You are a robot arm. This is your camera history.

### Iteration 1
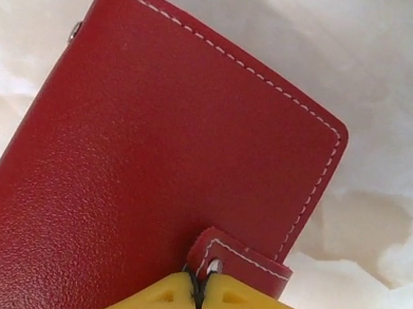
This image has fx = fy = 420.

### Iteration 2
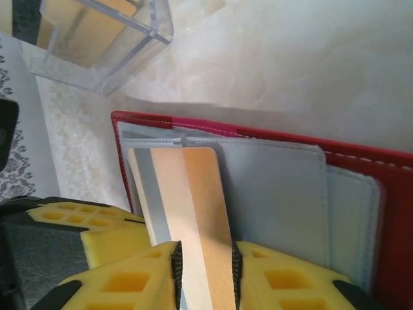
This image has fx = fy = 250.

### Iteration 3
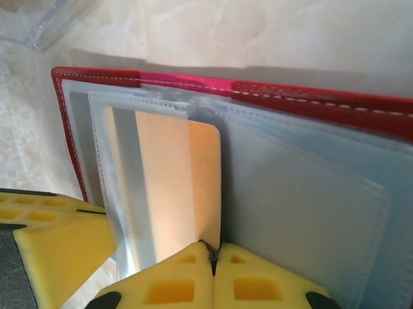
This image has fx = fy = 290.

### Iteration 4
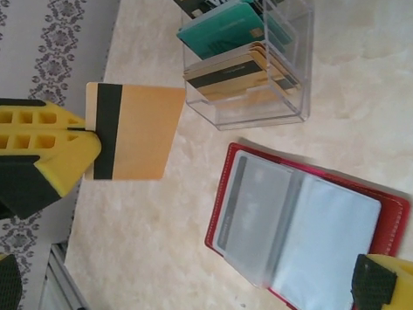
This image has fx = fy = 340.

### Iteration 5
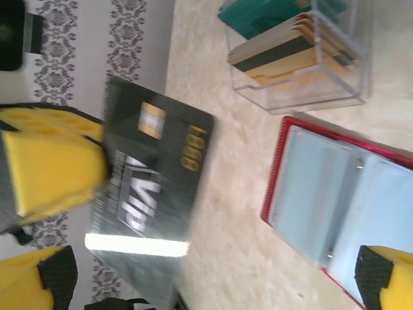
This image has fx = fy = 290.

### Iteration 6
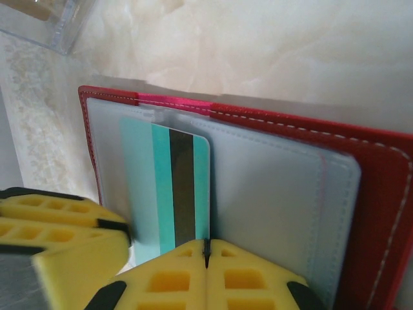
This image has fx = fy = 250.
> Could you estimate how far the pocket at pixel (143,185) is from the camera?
11.4 cm.
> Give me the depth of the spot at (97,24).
13.4 cm.
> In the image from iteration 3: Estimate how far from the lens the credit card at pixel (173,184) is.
9.4 cm.
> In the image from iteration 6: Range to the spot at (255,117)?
7.3 cm.
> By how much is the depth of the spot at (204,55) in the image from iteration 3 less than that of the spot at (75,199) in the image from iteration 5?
4.2 cm.
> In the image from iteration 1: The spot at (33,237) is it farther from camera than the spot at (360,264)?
No.
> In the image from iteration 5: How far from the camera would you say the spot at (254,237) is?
30.7 cm.
